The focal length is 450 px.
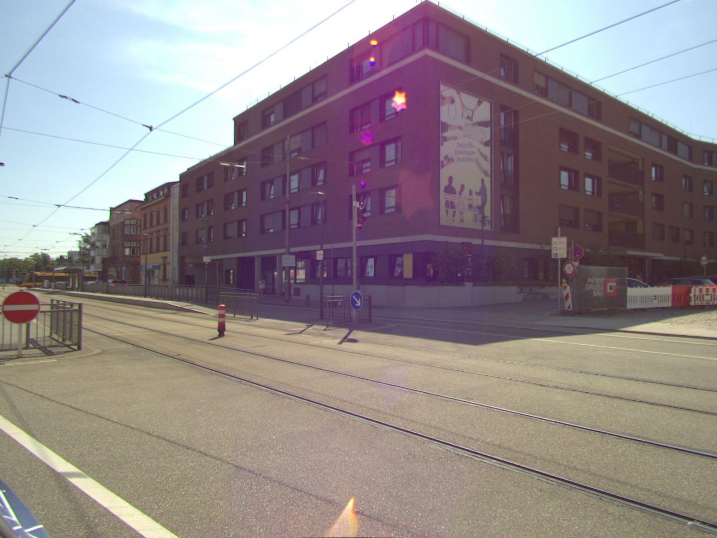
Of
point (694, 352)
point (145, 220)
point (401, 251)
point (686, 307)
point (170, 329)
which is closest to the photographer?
point (694, 352)

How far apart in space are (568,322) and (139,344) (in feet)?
47.6

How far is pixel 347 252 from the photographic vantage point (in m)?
30.9

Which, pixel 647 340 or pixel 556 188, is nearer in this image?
pixel 647 340

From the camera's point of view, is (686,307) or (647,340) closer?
(647,340)

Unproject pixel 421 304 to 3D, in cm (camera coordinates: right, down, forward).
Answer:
(343, 191, 2464)

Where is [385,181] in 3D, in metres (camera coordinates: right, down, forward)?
(1.69, -5.29, 27.97)

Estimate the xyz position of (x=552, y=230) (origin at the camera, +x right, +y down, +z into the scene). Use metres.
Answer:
(14.42, -2.78, 33.49)

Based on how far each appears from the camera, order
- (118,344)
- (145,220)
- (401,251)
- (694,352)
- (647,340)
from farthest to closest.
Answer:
(145,220) → (401,251) → (647,340) → (118,344) → (694,352)

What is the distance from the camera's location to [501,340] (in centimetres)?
1126

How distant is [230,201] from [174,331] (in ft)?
110

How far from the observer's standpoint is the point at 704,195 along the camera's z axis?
51880mm

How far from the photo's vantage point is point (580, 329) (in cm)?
1512

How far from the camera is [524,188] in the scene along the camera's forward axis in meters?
31.5

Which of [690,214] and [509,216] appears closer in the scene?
[509,216]

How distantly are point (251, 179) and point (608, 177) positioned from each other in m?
31.6

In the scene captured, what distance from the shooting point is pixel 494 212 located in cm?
2945

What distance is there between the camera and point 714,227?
172 feet

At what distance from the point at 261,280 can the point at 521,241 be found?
19.7 m

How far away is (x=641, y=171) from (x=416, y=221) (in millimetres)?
29804

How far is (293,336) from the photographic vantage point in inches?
491

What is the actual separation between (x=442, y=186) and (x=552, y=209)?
11.8 metres

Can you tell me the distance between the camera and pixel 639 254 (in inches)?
1527
